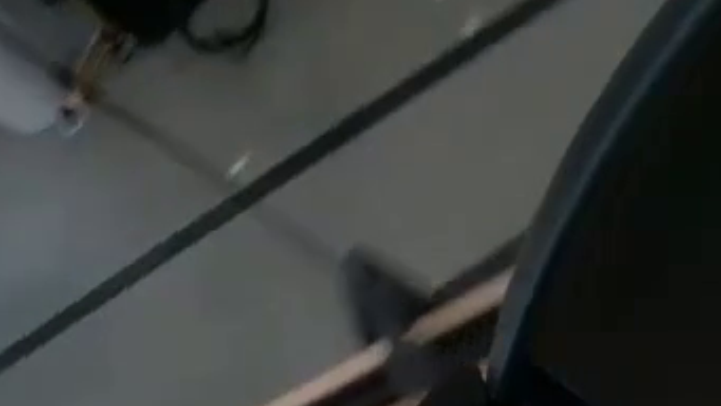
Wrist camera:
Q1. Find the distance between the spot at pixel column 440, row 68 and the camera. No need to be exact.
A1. Its depth is about 168 centimetres.

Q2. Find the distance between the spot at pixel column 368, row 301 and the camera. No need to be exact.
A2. Its depth is about 39 centimetres.

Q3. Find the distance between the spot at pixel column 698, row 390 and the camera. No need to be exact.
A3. Its depth is about 13 centimetres.

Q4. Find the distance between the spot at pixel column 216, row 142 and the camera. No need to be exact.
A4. Its depth is about 203 centimetres.

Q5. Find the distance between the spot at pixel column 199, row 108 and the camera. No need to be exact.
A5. Its depth is about 214 centimetres.

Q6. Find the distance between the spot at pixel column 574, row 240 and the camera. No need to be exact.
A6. Its depth is about 9 centimetres.

